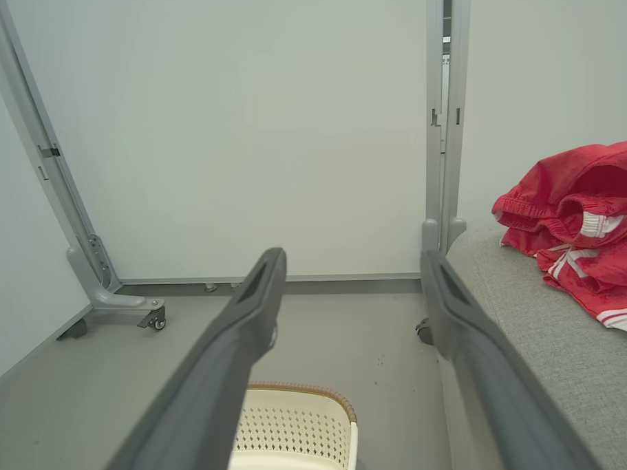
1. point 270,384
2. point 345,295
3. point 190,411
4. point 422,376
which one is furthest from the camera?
point 345,295

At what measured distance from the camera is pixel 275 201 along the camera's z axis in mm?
886

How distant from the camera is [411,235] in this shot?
0.857m

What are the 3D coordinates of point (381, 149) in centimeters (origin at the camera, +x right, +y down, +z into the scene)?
(16.0, -20.0, 78.2)

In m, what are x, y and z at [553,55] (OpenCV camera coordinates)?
(0.488, -0.367, 0.634)

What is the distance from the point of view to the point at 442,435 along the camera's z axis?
1.858 feet

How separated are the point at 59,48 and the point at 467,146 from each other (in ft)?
3.236

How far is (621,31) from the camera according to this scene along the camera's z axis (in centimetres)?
59.2

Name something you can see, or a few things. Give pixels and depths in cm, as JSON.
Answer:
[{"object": "clothing", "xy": [623, 219], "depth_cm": 29.8}]

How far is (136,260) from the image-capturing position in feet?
3.452

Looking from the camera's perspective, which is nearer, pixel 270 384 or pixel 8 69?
pixel 270 384

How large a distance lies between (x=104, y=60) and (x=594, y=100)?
1.101 meters

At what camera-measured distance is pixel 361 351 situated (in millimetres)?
777

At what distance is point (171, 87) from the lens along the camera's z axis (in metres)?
0.809

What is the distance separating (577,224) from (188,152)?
82.6cm

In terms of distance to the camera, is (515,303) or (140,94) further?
(140,94)

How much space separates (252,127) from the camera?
2.678 ft

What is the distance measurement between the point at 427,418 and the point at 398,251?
0.405m
